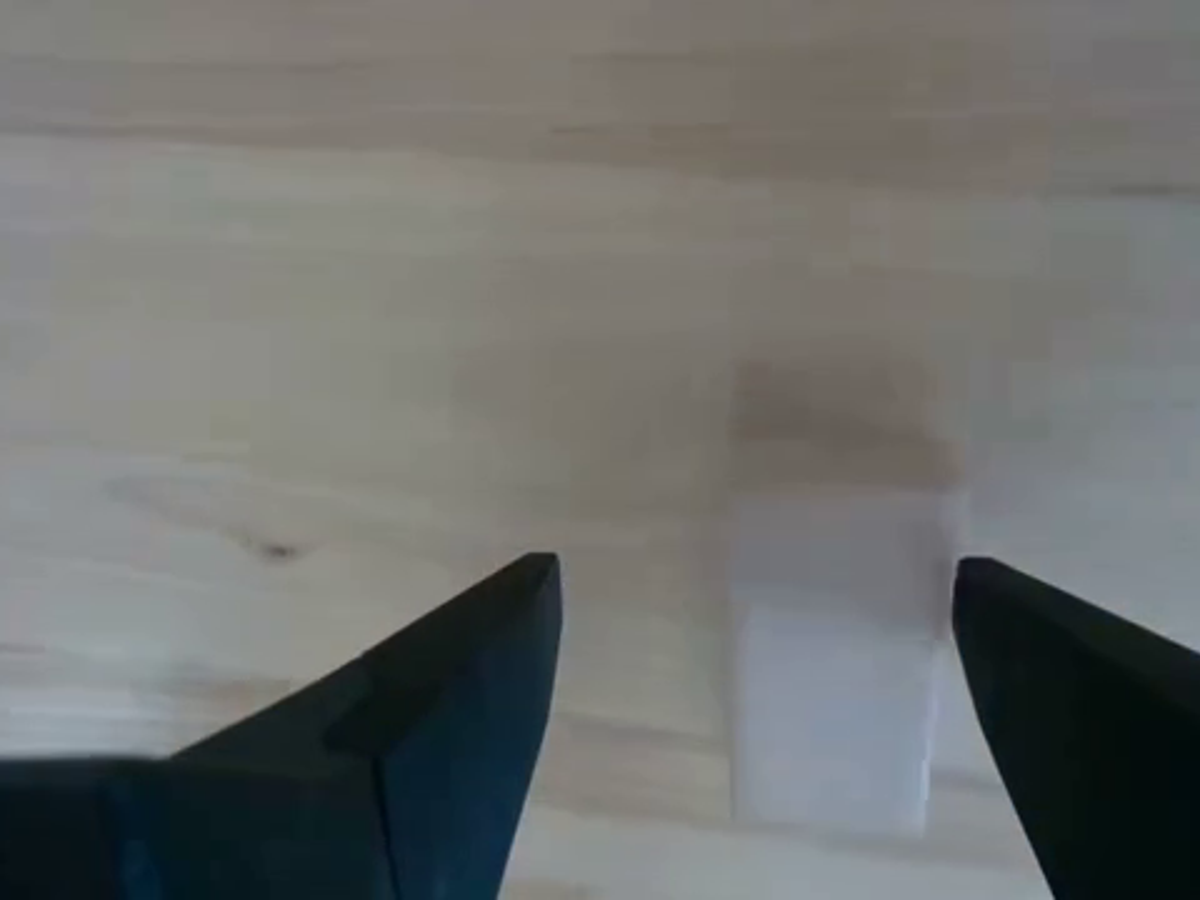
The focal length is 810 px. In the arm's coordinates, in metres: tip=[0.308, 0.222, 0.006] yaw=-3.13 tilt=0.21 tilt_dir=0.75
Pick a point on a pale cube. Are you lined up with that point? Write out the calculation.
Pale cube: pixel (836, 658)
Going straight down, the gripper lands at: (765, 544)
Offset right in the image ~ 0.012 m
Offset up in the image ~ -0.020 m
Image right, in the arm's axes = (cos(yaw), sin(yaw)) = (cos(-3.13), sin(-3.13)) = (-1.000, -0.012)
Image up, in the arm's axes = (-sin(yaw), cos(yaw)) = (0.012, -1.000)
Move = offset right * image right + offset up * image up = 0.012 * (-1.000, -0.012) + (-0.020) * (0.012, -1.000) = (-0.012, 0.020) m
Target = tip + move = (0.308, 0.222) + (-0.012, 0.020) = (0.296, 0.242) m
Distance to move = sqrt((-0.012)**2 + 0.020**2) = 0.023 m
Lined up (within 0.02 m)? 0.023 >= 0.02, so no
